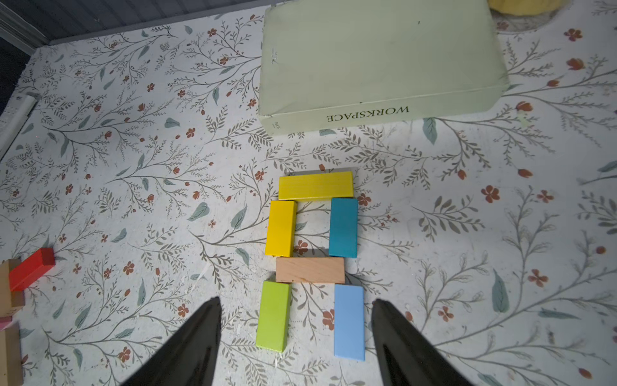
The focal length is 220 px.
Operator: Claim one: the green block @ (273, 315) sits left of the book. Claim two: the green block @ (273, 315) sits right of the book. Which claim is false, the second claim or the first claim?
Robot: The second claim.
Operator: Picture a shutter sliding up over the image from the bottom. Which gets covered first: the light-blue block @ (349, 322) or the yellow bar?
Robot: The light-blue block.
Operator: In top-left-origin pixel coordinates, would checking whether the y of the light-blue block @ (349, 322) is below the y of the yellow bar numerically return true?
Robot: No.
